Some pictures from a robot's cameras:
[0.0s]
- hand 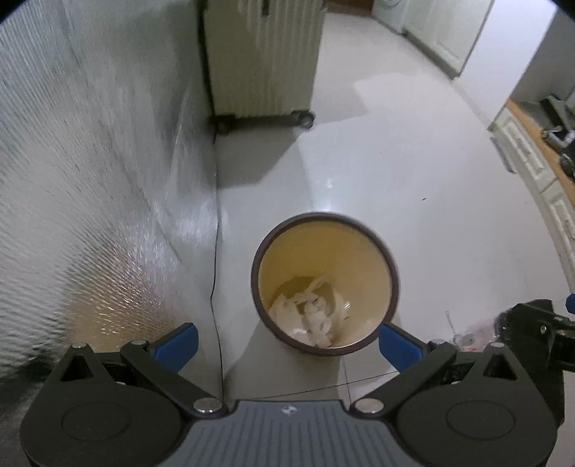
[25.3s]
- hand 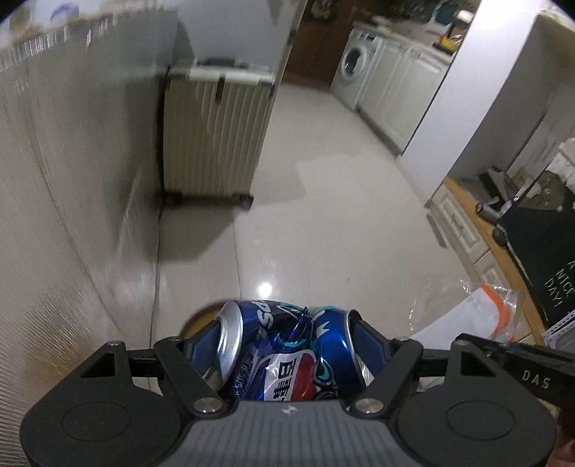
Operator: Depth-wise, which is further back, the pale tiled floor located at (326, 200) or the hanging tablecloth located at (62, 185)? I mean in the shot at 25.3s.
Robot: The pale tiled floor.
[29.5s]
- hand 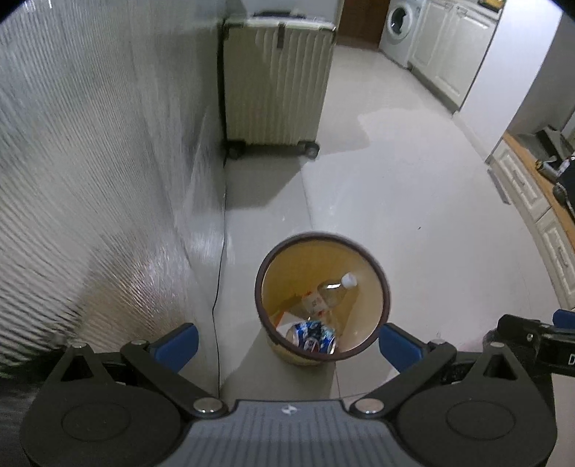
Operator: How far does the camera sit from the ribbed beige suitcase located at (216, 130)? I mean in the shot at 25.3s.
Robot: 82.5 cm.
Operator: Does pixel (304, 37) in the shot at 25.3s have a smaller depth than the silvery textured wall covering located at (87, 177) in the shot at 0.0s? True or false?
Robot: False.
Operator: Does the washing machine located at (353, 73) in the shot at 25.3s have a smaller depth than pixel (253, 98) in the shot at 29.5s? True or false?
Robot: False.
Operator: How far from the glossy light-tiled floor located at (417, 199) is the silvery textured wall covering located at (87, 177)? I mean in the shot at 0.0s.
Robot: 90.9 cm.
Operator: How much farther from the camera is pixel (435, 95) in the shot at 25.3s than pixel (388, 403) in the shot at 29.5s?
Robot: 135.0 cm.
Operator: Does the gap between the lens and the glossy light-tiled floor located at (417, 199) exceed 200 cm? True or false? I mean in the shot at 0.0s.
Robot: False.
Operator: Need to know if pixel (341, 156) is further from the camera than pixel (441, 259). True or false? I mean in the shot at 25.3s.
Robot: True.
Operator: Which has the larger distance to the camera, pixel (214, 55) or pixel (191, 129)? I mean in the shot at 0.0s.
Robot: Pixel (214, 55).
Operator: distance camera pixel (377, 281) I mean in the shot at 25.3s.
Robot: 102.4 cm.
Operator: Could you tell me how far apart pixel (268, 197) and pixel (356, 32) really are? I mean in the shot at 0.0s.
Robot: 176.1 cm.
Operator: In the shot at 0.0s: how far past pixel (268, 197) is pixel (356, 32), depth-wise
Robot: 82.6 cm.
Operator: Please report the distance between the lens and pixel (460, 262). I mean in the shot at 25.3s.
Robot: 127.1 cm.
